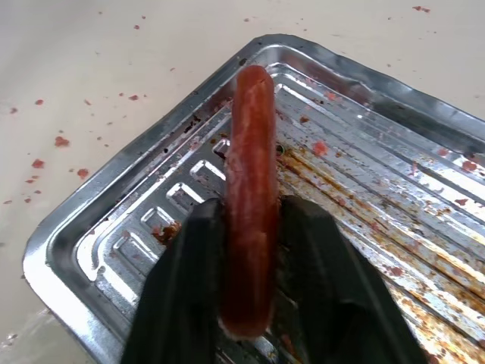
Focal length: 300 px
**Before I pick it up, is the small red sausage at (251, 174) wider than 40 mm?**
nope

**What size is the small red sausage at (251, 174) along its longest edge, in millimetres?**
I make the small red sausage at (251, 174) about 91 mm.

**Where along the depth axis is the small red sausage at (251, 174), counting from the camera, in millimetres?**
Estimated at 90 mm.

